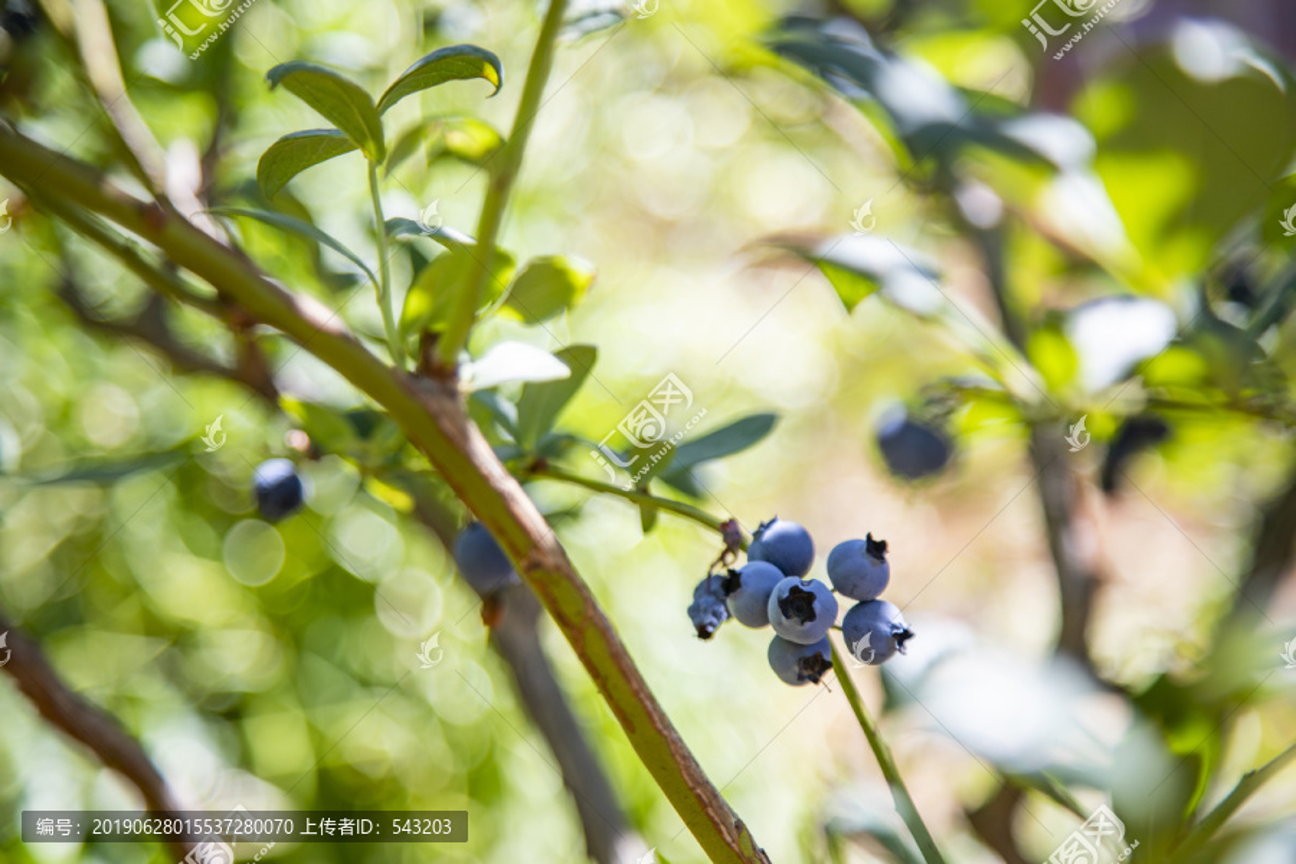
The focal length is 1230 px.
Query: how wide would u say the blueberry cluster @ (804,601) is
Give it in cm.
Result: I'd put it at 4.9 cm.
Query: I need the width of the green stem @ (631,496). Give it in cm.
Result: About 0.2 cm across.
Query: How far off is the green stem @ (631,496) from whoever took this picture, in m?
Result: Looks like 0.269 m.
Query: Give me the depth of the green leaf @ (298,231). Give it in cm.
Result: I'd say 28.0 cm.
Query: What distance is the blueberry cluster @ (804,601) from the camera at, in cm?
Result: It's 27.6 cm away.
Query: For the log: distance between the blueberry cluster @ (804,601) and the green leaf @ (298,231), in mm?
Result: roughly 141 mm
